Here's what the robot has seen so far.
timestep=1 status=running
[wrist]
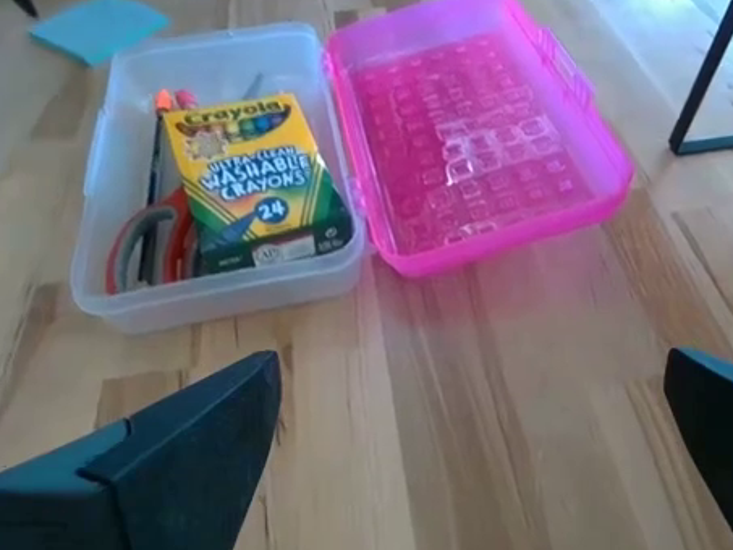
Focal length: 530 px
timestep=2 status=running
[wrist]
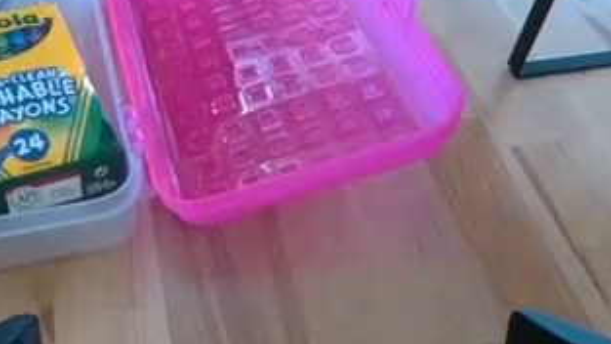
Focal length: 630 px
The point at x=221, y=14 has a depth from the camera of 15 inches.
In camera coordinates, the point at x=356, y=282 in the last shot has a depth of 10 inches.
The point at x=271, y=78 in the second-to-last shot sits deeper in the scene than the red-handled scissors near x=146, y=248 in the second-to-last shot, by 4 inches.
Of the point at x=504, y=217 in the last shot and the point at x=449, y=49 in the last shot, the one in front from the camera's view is the point at x=504, y=217 in the last shot.
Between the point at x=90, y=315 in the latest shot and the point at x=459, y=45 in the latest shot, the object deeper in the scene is the point at x=459, y=45 in the latest shot.
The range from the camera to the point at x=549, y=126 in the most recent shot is 13 inches.
